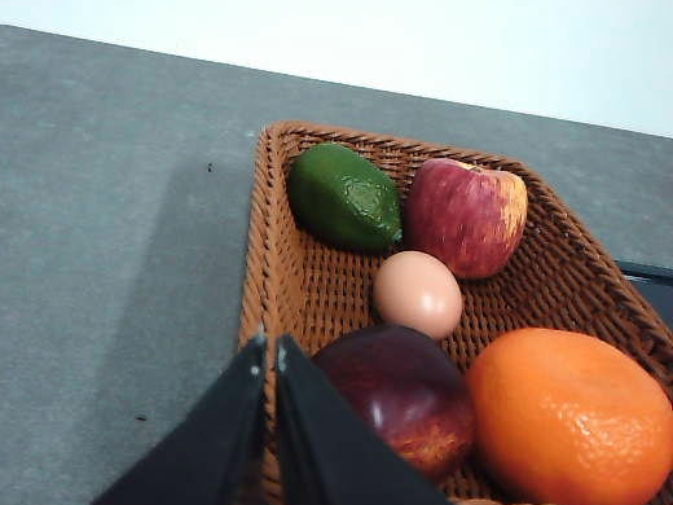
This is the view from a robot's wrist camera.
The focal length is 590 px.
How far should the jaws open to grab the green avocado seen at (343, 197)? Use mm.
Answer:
59 mm.
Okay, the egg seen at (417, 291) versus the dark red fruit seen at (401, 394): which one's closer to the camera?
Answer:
The dark red fruit.
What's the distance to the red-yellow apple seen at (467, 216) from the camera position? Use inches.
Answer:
13.3 in.
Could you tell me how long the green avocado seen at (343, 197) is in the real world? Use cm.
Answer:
8.4 cm.
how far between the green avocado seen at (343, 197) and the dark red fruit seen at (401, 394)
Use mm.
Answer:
170 mm.
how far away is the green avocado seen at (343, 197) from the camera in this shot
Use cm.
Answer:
35.7 cm.
